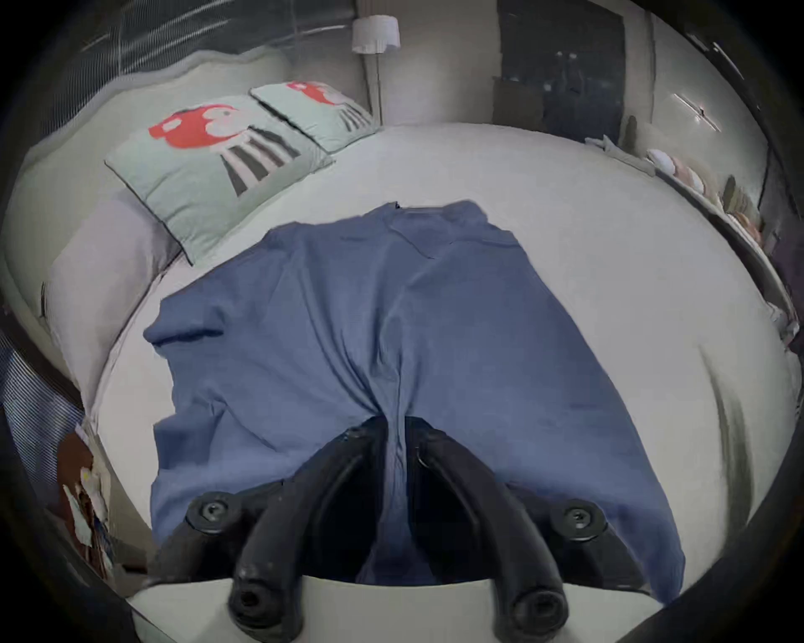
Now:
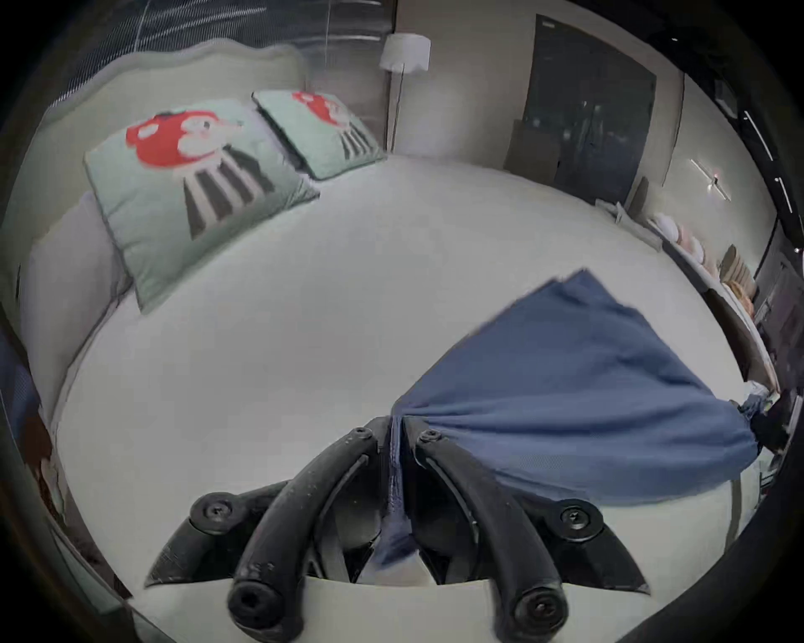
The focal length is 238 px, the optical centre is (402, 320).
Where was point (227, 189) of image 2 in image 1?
[260, 157]
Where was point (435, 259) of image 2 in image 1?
[455, 179]
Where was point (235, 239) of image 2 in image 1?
[273, 198]
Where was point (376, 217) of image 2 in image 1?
[395, 163]
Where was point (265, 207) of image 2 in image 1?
[295, 170]
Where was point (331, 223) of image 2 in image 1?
[358, 173]
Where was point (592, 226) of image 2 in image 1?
[583, 156]
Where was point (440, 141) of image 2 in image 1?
[425, 111]
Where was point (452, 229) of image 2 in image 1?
[461, 162]
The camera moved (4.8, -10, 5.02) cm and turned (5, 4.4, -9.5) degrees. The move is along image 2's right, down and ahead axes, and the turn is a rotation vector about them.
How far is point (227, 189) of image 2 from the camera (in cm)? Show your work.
Same point in image 1: (260, 157)
Lens distortion: too large to triangulate
Depth ≈ 27.6 cm
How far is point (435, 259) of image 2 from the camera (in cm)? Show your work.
Same point in image 1: (455, 179)
Lens distortion: too large to triangulate
Depth ≈ 30.4 cm
